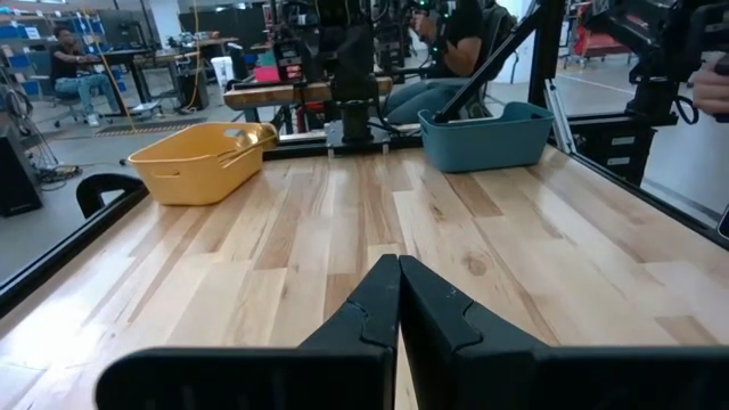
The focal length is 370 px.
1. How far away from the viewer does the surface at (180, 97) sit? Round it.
The picture puts the surface at (180, 97) at a depth of 478 centimeters.
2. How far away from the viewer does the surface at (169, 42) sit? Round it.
The picture puts the surface at (169, 42) at a depth of 442 centimeters.
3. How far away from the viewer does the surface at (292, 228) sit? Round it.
The picture puts the surface at (292, 228) at a depth of 48 centimeters.
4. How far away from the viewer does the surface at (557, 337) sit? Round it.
The picture puts the surface at (557, 337) at a depth of 29 centimeters.
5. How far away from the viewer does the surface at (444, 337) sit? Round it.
The picture puts the surface at (444, 337) at a depth of 6 centimeters.
